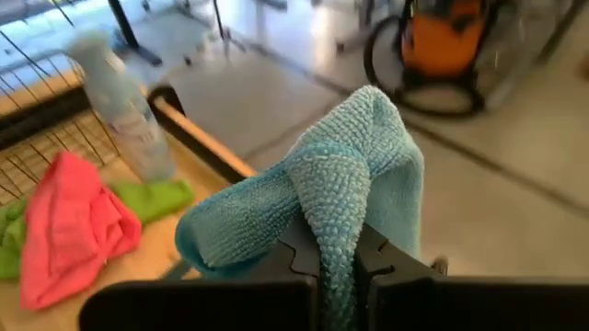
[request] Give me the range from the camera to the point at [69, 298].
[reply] 37.6 cm
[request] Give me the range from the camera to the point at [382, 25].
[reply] 222.5 cm
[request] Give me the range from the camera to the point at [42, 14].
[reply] 262.8 cm
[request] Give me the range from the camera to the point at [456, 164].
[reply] 165.0 cm
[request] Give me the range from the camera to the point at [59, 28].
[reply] 259.4 cm
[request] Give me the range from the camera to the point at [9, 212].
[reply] 40.7 cm
